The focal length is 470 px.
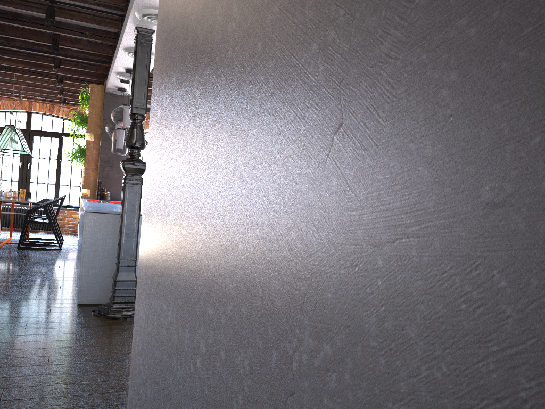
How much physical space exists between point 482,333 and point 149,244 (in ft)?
5.69

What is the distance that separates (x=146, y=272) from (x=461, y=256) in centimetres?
176

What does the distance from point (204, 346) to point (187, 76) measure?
84 centimetres

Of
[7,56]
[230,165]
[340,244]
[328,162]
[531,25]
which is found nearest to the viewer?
[531,25]

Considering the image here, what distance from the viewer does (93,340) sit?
3.25 meters

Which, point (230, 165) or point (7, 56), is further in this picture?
point (7, 56)

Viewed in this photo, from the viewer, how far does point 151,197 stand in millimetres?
1994

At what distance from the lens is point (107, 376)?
2658 mm

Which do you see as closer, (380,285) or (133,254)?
(380,285)

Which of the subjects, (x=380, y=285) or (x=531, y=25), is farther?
(x=380, y=285)

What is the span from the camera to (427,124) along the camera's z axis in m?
0.43

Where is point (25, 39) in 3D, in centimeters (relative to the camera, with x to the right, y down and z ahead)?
(-275, -187, 526)

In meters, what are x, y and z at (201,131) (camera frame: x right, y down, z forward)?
(-0.19, -0.20, 1.24)

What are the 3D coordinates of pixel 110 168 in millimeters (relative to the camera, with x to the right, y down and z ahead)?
(-2383, -583, 6963)

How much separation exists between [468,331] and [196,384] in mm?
881

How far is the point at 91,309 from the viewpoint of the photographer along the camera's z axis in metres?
4.03

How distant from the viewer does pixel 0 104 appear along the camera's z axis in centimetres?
951

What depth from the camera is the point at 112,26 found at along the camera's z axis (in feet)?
15.2

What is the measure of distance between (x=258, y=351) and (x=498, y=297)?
0.50 meters

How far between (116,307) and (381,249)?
3778mm

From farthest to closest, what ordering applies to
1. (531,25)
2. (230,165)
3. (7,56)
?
(7,56)
(230,165)
(531,25)

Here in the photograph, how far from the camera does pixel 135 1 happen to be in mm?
3413

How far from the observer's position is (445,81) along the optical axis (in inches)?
16.4
